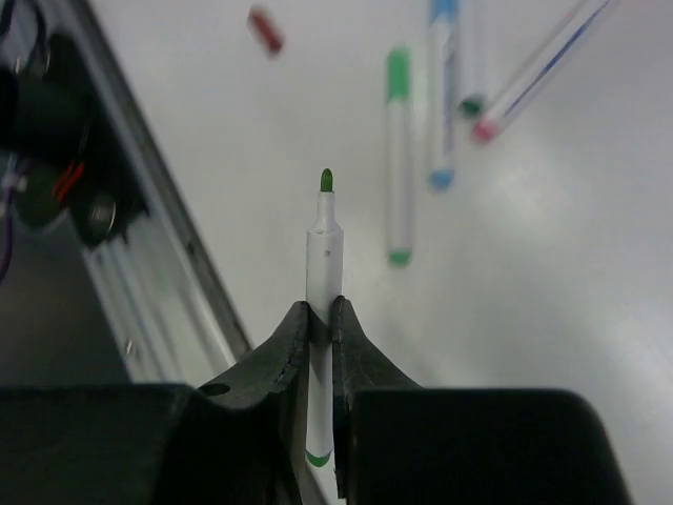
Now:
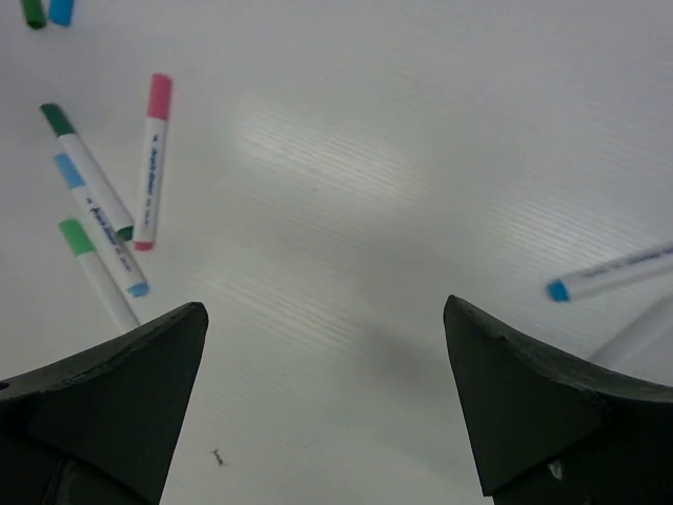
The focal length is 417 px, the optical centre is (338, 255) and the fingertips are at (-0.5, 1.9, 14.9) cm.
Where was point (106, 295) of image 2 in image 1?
[398, 164]
